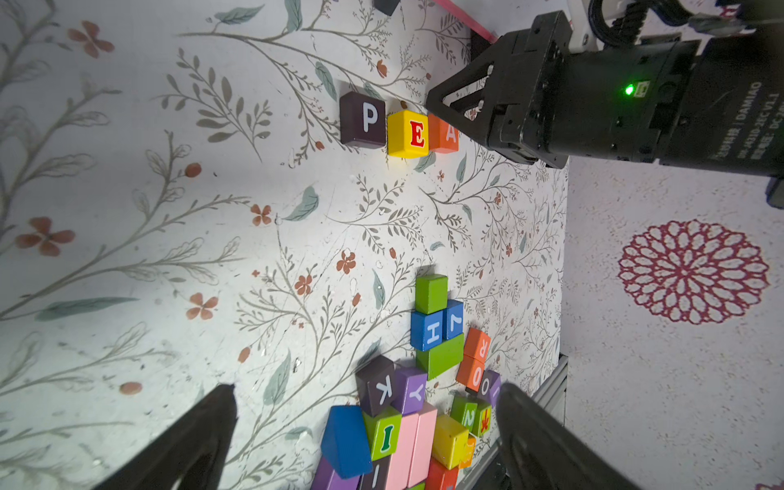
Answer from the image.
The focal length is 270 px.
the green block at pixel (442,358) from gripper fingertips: 19.0 centimetres.
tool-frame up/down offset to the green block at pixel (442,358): Down: 12.6 centimetres.
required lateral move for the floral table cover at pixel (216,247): Left.
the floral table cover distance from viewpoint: 14.8 centimetres.
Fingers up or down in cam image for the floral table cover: Up.
